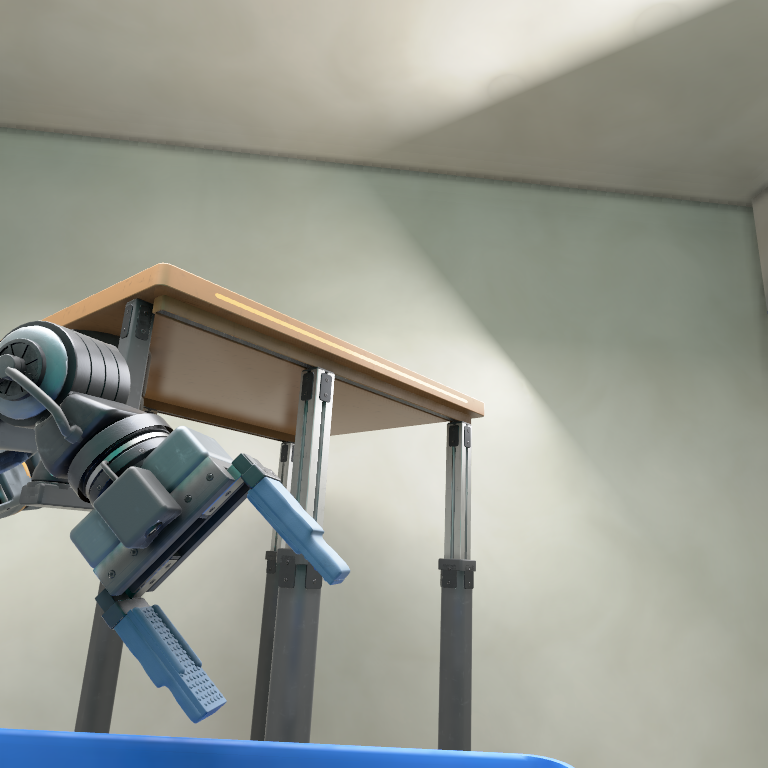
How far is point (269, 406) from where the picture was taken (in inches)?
50.36

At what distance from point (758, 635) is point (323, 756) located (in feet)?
6.200

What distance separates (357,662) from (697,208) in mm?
1906

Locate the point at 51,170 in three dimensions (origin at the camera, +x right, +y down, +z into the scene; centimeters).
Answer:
(-107.3, -68.9, 196.1)

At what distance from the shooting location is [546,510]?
1.820 meters

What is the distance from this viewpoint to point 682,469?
1.900 meters

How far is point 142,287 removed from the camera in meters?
0.741

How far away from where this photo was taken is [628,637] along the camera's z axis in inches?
68.59

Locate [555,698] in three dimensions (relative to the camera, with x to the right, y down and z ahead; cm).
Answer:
(47.3, 86.8, 167.7)

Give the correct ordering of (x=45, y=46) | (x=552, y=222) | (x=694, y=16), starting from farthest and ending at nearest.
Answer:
1. (x=552, y=222)
2. (x=45, y=46)
3. (x=694, y=16)

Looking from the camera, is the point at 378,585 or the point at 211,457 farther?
the point at 378,585

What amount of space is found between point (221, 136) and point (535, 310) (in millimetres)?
1172

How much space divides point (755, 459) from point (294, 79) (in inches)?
71.85

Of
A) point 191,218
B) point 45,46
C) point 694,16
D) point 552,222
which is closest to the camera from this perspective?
point 694,16

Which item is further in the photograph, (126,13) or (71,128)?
(71,128)

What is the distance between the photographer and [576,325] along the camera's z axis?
2000mm

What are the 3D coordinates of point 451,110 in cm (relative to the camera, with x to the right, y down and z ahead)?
(20.1, -81.6, 181.3)

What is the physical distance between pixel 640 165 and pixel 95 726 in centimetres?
212.2

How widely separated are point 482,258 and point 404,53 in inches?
26.69

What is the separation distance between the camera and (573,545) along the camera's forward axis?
5.902 feet

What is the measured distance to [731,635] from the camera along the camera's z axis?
1773 millimetres

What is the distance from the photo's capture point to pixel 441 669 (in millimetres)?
1113

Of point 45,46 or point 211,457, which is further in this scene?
point 45,46
